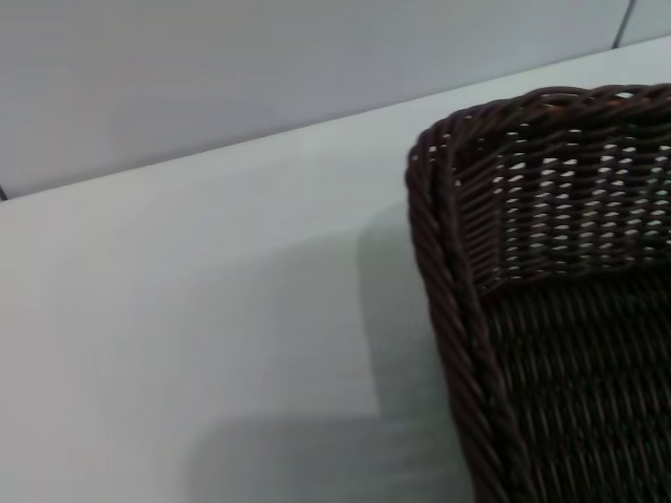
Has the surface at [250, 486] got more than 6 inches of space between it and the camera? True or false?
true
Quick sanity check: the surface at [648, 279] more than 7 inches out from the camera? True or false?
true
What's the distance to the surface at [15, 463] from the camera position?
13.8 inches
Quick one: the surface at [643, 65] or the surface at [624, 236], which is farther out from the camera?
the surface at [643, 65]
